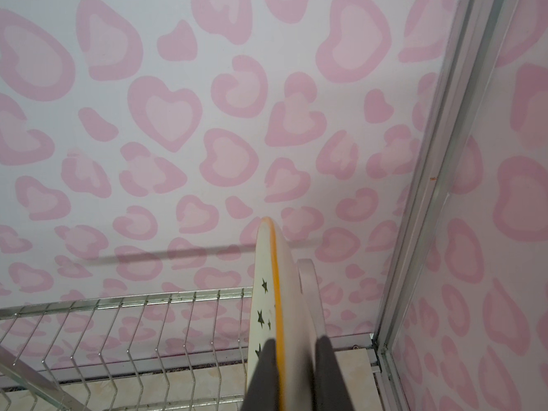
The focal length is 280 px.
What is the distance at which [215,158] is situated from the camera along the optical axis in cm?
33.0

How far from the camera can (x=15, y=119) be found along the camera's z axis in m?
0.305

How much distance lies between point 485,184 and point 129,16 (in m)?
0.367

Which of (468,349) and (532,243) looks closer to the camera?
(532,243)

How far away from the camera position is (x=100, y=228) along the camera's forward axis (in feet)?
1.282

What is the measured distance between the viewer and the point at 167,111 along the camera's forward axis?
0.978 feet

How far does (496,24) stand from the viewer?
0.705ft

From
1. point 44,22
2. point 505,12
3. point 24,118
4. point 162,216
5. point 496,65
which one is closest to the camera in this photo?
point 505,12

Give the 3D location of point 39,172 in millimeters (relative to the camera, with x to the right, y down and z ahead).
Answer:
(-269, -37, 341)

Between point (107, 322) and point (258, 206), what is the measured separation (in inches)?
14.20

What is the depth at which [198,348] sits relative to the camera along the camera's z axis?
580mm

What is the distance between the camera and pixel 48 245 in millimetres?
407

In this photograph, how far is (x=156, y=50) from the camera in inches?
10.40

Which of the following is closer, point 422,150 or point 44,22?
point 44,22

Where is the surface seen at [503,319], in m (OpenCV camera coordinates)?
(0.229, 0.106, 0.262)

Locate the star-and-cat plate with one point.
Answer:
(264, 312)

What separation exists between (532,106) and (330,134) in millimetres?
177

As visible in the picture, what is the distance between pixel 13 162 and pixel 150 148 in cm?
15.4
